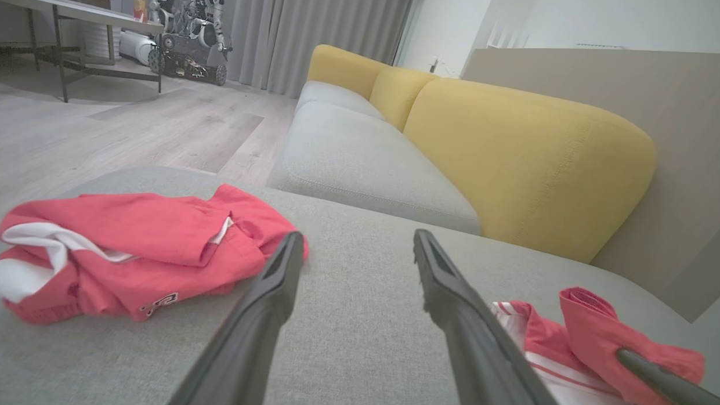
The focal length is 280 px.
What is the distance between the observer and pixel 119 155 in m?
1.105

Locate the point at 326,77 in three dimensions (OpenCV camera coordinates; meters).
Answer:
(-0.314, -1.185, 2.731)

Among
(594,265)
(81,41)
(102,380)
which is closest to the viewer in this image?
(102,380)

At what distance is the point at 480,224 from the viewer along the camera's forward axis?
32.25 inches

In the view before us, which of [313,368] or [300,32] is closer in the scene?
[313,368]

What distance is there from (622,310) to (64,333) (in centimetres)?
67.8

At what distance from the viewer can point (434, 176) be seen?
0.871 metres

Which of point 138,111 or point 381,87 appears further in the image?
point 381,87

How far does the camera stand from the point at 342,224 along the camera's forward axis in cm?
40.9

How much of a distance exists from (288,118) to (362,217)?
2.276m

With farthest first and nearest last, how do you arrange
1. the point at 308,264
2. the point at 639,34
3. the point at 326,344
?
the point at 639,34
the point at 308,264
the point at 326,344

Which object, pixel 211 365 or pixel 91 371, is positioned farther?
pixel 91 371

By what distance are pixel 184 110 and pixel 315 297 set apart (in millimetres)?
2063

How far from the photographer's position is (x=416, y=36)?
2.812 m

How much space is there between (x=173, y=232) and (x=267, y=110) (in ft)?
8.447

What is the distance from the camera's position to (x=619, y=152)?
0.630 meters

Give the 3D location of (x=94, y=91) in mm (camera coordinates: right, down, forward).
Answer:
(-1598, -670, 1647)

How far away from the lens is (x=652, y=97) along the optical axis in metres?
0.757

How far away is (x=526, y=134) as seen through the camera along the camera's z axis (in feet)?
2.452

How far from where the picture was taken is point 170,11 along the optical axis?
2.737 m

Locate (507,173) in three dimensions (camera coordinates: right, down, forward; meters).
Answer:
(0.399, -0.079, 0.771)

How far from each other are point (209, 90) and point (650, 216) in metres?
2.998

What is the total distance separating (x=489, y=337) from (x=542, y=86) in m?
1.400
